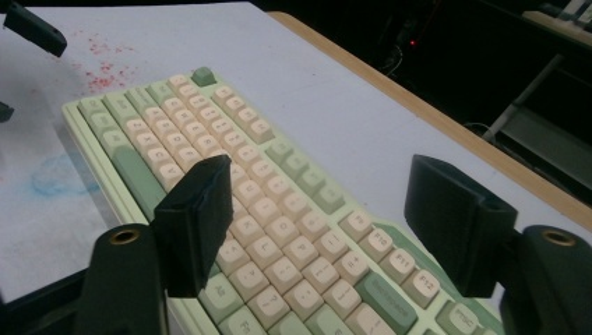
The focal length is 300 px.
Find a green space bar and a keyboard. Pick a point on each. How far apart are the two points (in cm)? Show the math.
Green space bar: at (144, 187), depth ≈ 20.2 cm
Keyboard: at (323, 271), depth ≈ 18.6 cm
Difference across the image ≈ 12.8 cm
Depth difference = 20.2 - 18.6 = 1.6 cm
Straight-line distance = √(difference across the image² + depth difference²) = √(12.8² + 1.6²) = 12.9 cm
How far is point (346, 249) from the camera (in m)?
0.200
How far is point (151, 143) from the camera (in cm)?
22.8
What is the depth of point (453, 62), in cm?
154.3
